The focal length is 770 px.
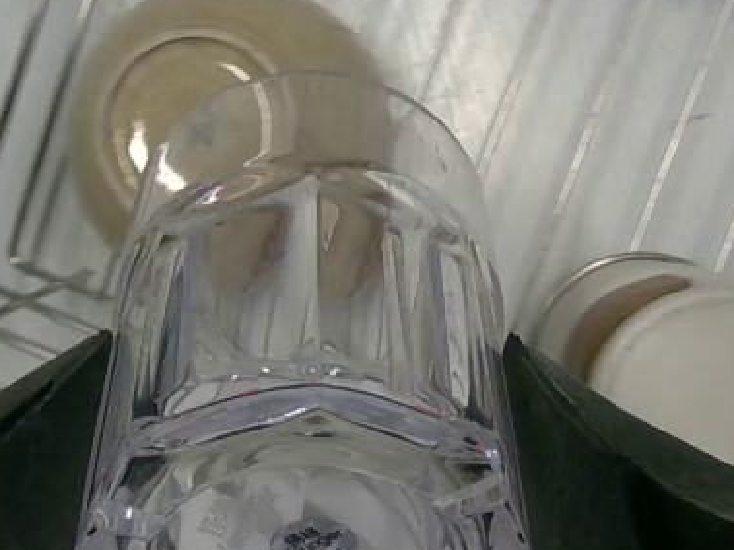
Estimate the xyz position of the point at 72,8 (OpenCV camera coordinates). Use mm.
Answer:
(-121, -110, 307)

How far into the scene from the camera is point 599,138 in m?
0.296

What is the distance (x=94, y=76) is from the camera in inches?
8.58

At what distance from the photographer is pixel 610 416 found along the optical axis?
10.3 centimetres

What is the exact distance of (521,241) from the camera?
30.1 centimetres

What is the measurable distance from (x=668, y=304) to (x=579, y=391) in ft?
0.298

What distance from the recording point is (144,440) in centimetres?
10.0

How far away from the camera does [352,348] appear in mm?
110

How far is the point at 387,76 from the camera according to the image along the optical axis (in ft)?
0.984

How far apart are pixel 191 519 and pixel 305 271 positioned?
3.9cm

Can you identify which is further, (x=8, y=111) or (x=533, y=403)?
(x=8, y=111)

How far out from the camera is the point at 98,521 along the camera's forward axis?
100mm

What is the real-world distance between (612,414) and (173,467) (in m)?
0.059

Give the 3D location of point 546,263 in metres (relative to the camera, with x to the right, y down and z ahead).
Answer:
(0.070, -0.005, 0.300)

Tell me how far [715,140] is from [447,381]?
22.9 cm

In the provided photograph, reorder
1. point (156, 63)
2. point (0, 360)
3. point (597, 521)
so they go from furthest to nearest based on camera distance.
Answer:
point (0, 360) → point (156, 63) → point (597, 521)

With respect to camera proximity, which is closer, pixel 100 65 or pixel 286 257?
pixel 286 257

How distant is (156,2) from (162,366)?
149 millimetres

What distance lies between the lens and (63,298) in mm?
316

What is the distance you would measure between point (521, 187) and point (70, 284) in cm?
18.9

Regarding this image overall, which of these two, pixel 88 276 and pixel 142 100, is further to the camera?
pixel 88 276

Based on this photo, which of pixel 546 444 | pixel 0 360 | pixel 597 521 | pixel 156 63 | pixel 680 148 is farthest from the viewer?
pixel 0 360

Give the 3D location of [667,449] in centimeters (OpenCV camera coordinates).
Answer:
(3.5, 2.1, 9.1)
